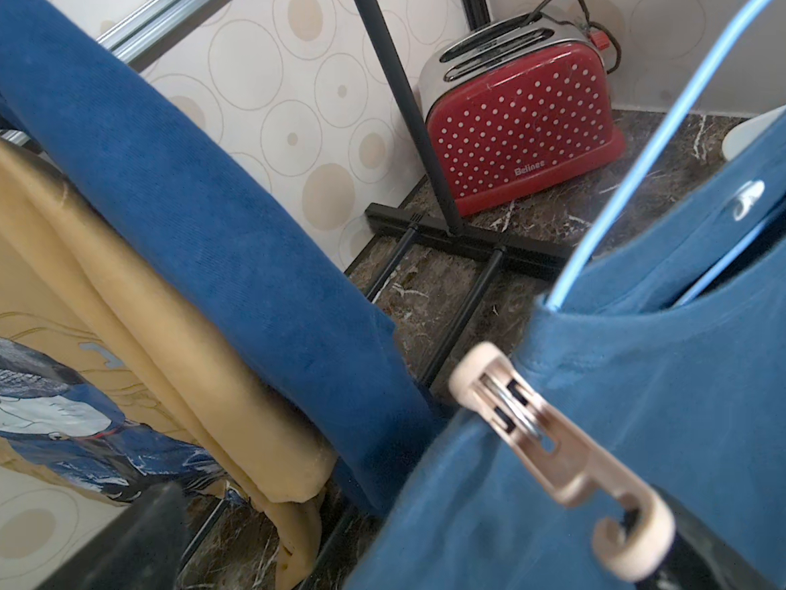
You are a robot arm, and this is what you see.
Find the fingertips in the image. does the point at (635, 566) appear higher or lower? Lower
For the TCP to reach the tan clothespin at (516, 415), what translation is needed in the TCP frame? Right: 0.026 meters, then up: 0.008 meters, then forward: 0.016 meters
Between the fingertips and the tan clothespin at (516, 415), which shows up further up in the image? The tan clothespin at (516, 415)
